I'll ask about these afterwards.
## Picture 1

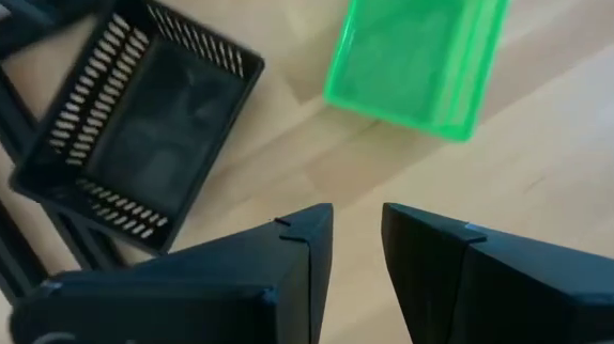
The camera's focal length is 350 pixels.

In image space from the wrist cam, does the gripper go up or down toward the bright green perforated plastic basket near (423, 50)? up
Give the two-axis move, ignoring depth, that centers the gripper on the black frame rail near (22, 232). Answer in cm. 24.4 cm to the left, 8.9 cm down
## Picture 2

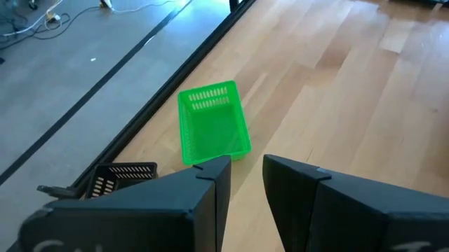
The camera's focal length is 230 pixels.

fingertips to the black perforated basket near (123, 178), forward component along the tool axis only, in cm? 24.9 cm
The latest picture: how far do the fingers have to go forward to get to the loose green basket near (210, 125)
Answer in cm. 32.4 cm
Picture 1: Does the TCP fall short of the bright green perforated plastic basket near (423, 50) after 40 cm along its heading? no
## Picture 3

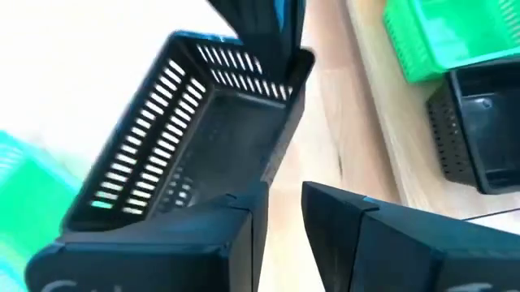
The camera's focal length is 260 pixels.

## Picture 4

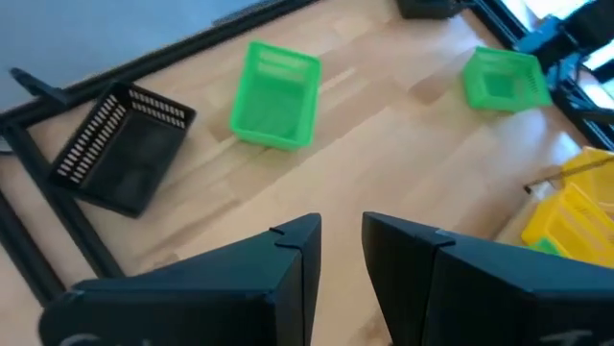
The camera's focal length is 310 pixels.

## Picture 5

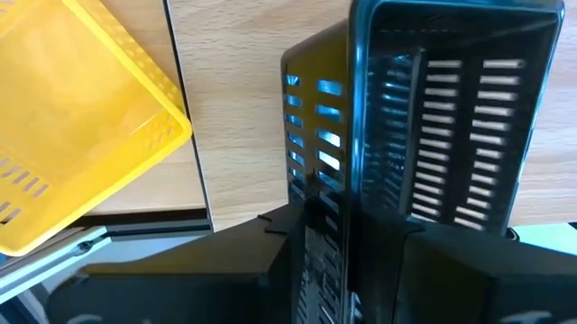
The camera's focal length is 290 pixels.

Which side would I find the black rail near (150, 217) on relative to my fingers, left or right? left
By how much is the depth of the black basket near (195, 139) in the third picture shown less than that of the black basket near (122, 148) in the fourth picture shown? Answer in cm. 18.7 cm
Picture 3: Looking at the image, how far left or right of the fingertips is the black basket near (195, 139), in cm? 6.8 cm to the left
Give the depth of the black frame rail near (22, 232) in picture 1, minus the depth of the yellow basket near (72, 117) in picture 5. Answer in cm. 6.4 cm
